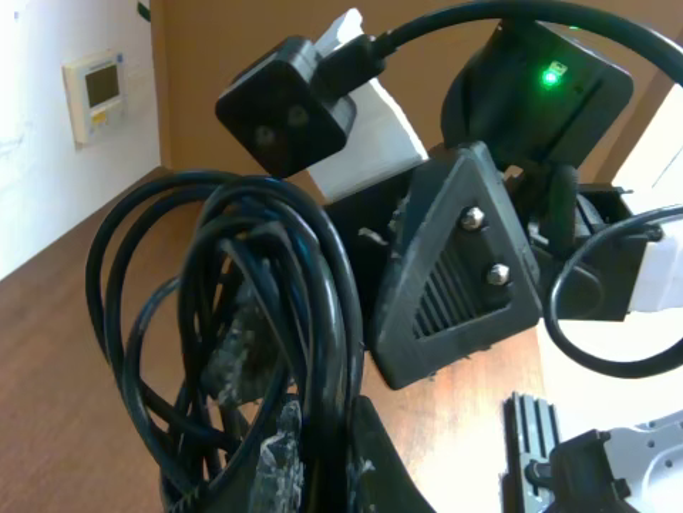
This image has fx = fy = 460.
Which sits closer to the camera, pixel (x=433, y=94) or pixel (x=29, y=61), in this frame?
pixel (x=29, y=61)
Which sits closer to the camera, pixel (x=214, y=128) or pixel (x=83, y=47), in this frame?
pixel (x=83, y=47)
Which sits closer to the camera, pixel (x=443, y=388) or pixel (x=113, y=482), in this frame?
pixel (x=113, y=482)
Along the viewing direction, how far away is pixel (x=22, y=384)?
around 21.1 inches
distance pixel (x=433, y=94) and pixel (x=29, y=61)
around 23.9 inches
